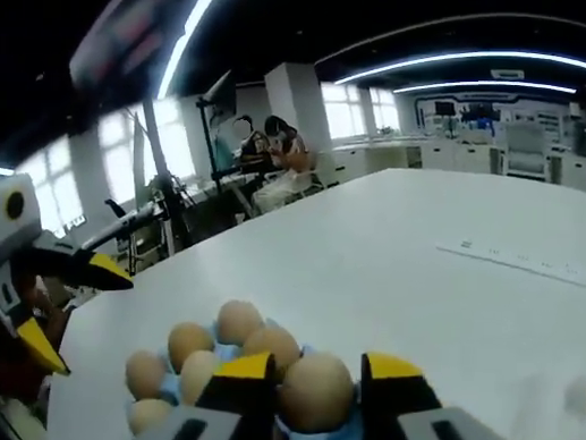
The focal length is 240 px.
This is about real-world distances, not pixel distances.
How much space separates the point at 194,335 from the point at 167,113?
15.694 ft

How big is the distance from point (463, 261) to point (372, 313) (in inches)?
5.55

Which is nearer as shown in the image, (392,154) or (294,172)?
(294,172)

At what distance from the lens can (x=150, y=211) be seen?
1.803 feet

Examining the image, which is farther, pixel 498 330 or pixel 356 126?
pixel 356 126

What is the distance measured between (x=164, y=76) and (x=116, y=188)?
2053 millimetres

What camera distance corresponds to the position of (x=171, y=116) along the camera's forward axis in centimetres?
380.5

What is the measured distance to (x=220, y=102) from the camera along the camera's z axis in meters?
1.559

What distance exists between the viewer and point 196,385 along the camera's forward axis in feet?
0.351

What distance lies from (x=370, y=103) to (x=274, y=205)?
201.04 inches

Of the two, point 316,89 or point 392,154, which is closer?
point 392,154

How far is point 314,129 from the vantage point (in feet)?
13.747

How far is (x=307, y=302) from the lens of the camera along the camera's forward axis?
0.803ft

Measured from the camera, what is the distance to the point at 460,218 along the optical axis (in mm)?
343

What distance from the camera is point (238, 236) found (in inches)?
20.29

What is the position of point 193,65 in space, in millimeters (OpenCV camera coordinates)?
(-1720, -2609, 3115)

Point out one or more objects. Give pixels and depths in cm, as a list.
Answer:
- smooth brown egg [315,391]: 8.9 cm

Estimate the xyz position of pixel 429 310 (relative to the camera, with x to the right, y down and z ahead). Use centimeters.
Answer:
(12.4, 8.1, 18.1)
